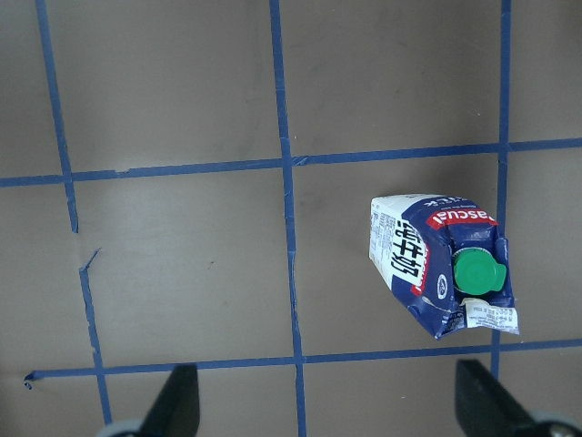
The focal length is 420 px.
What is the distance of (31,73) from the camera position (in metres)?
0.450

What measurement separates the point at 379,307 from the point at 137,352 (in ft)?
0.977

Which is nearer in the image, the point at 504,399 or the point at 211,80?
the point at 504,399

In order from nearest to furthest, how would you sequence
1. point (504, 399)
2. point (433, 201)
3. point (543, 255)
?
1. point (504, 399)
2. point (433, 201)
3. point (543, 255)

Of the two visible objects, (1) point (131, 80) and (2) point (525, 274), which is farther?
(2) point (525, 274)

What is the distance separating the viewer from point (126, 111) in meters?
0.458

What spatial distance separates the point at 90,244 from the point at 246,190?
0.192 meters

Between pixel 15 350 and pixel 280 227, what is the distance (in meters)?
0.363

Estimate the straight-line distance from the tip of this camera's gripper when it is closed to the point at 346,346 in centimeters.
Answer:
36.9

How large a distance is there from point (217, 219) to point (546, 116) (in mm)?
377

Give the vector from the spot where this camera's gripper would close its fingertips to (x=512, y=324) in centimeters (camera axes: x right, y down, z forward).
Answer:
(13.7, 1.4, 12.6)

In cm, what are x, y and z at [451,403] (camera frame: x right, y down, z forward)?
(19.8, 23.1, 52.7)

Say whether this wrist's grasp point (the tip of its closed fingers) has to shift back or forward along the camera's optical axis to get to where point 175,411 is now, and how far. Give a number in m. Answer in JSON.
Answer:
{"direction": "back", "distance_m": 0.042}

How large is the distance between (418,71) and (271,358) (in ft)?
1.210

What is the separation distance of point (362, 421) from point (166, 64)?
0.480 meters

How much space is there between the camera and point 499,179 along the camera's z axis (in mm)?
470

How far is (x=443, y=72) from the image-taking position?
0.447m

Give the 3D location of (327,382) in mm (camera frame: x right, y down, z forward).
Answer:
(43, 203, 522)

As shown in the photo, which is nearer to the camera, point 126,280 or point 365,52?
point 365,52

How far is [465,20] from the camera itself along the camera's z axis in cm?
43.7

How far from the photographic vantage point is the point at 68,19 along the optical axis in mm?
439

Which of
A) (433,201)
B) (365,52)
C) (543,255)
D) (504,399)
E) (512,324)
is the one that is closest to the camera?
(504,399)

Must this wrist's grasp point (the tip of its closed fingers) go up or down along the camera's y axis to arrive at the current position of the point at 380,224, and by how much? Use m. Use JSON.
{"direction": "up", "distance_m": 0.052}

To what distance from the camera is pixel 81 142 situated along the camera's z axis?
465 millimetres

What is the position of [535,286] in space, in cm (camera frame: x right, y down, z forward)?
(28.4, 8.0, 49.5)

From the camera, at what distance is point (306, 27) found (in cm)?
43.9

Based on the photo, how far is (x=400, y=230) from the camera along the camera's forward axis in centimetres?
37.2
